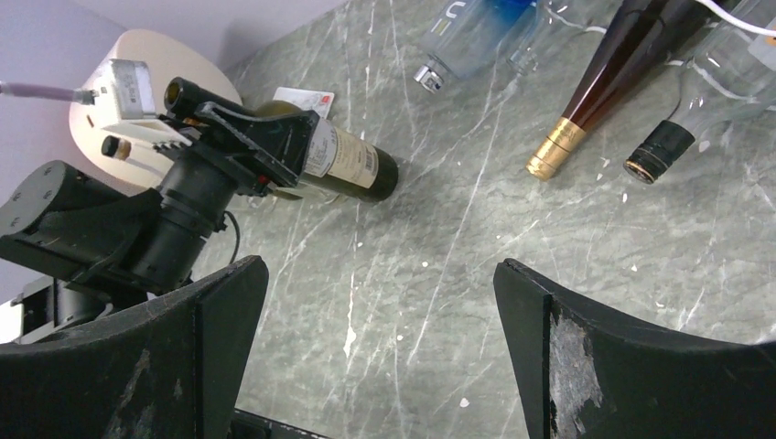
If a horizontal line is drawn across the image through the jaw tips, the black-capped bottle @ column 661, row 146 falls above it.
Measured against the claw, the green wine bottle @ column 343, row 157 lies left.
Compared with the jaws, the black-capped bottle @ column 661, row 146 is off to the right.
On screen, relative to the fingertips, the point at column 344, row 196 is higher.
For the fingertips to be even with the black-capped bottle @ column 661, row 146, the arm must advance 16.5 cm.
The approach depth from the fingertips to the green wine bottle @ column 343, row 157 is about 25.9 cm.
